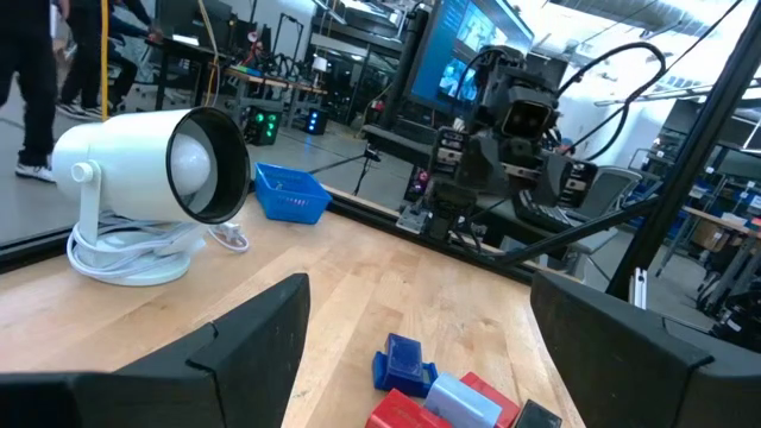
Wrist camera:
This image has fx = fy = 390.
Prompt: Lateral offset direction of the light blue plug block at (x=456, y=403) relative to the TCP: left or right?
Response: Right

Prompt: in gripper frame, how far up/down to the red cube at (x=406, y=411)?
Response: 186 millimetres down

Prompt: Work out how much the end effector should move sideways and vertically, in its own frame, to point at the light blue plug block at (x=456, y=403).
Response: 46 millimetres right; 184 millimetres down

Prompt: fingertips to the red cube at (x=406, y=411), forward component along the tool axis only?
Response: 130 millimetres

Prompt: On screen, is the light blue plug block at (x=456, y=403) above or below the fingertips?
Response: Below

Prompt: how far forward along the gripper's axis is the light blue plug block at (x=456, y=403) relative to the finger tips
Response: 137 millimetres

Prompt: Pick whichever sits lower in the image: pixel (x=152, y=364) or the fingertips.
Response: Pixel (x=152, y=364)

